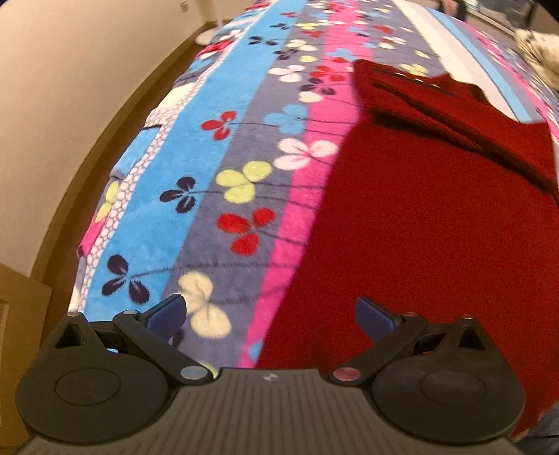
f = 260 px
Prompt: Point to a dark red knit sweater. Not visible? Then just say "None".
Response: (419, 224)

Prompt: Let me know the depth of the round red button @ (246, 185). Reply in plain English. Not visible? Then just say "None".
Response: None

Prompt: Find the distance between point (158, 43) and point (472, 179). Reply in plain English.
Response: Point (158, 43) and point (472, 179) are 175.3cm apart.

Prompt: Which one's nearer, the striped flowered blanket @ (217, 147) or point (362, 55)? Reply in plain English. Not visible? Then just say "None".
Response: Of the striped flowered blanket @ (217, 147) and point (362, 55), the one in front from the camera's view is the striped flowered blanket @ (217, 147).

